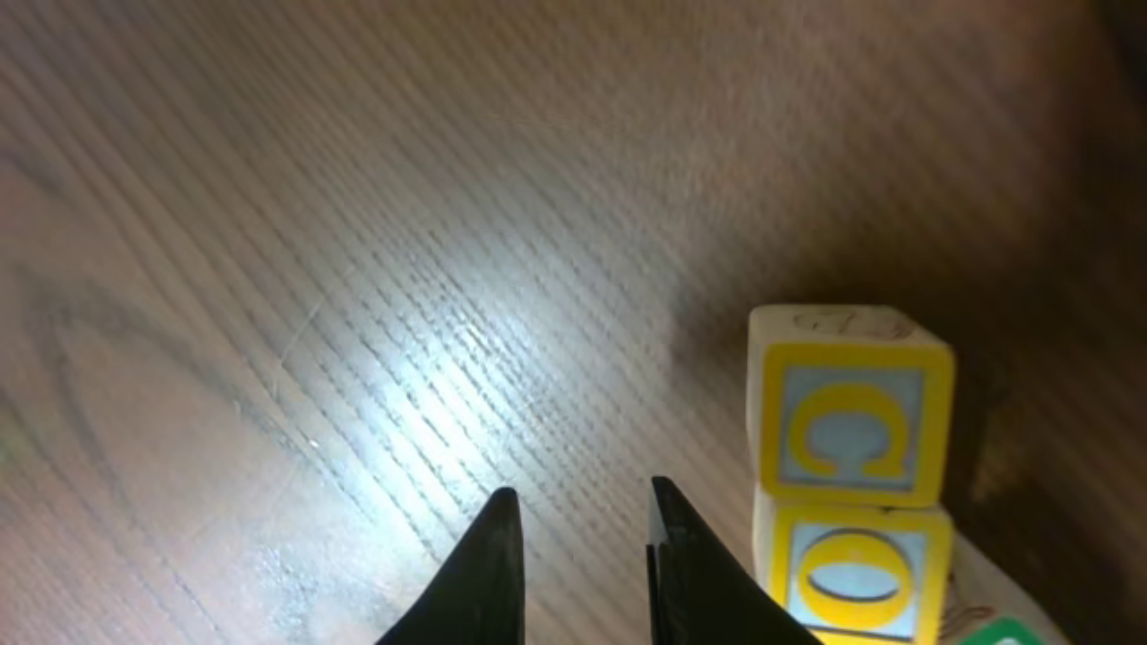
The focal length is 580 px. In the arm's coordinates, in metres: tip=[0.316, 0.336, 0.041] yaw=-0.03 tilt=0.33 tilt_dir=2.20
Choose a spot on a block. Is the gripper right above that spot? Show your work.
Block: pixel (853, 561)
Going straight down, the gripper lands at: (610, 429)
Gap right in the image ~ 0.049 m
Gap up in the image ~ -0.010 m
Image right, in the arm's axes = (cos(yaw), sin(yaw)) = (cos(-0.03), sin(-0.03)) = (1.000, -0.030)
Image up, in the arm's axes = (-sin(yaw), cos(yaw)) = (0.030, 1.000)
Move = gap right * image right + gap up * image up = 0.049 * (1.000, -0.030) + (-0.010) * (0.030, 1.000) = (0.049, -0.011) m
Goal = tip + move = (0.316, 0.336) + (0.049, -0.011) = (0.365, 0.325) m
Length of the move = sqrt(0.049**2 + (-0.011)**2) = 0.050 m
Lined up (within 0.02 m)? 0.050 >= 0.02, so no
